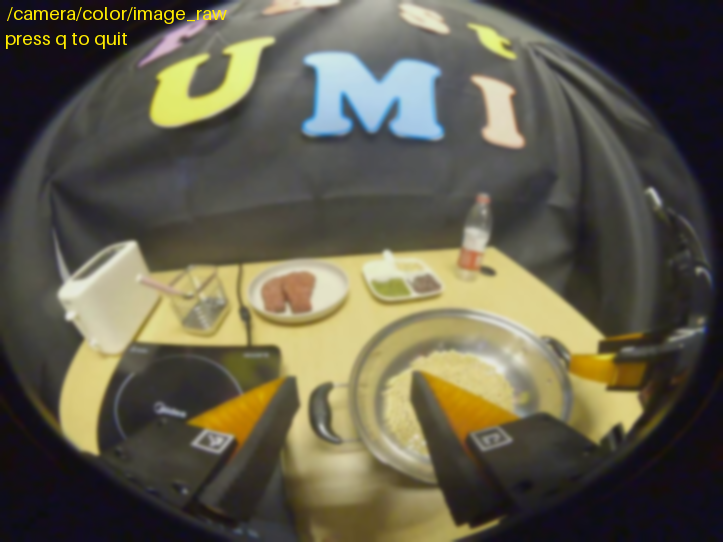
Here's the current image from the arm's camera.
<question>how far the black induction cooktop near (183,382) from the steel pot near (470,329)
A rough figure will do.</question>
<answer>approximately 43 centimeters</answer>
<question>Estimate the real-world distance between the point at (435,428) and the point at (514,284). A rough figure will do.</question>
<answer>approximately 62 centimeters</answer>
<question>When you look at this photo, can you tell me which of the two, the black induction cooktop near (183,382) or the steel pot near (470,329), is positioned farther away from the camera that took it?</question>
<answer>the steel pot</answer>
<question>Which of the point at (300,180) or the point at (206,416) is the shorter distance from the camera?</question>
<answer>the point at (206,416)</answer>
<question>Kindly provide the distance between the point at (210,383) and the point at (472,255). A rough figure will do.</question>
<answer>approximately 61 centimeters</answer>
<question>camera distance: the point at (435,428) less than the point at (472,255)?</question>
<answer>yes</answer>
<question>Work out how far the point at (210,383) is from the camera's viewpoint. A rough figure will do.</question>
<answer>approximately 23 centimeters</answer>
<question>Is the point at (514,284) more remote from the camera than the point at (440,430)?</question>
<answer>yes</answer>
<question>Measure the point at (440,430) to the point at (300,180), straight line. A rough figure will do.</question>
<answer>approximately 62 centimeters</answer>
